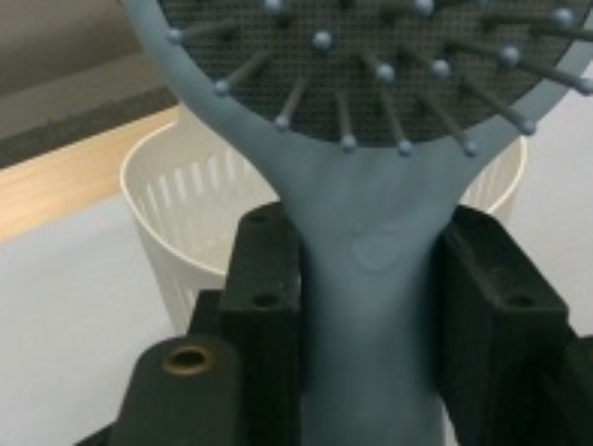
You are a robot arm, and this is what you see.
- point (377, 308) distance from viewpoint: 0.090m.
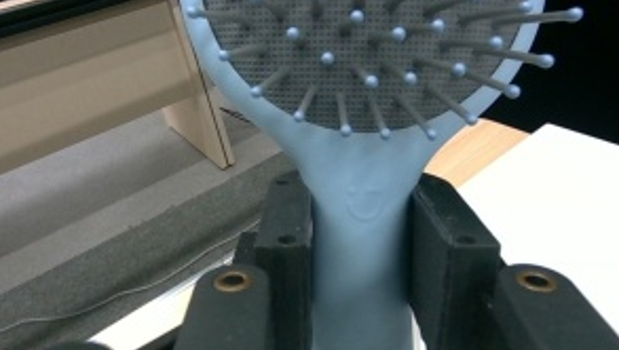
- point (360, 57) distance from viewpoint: 0.080m.
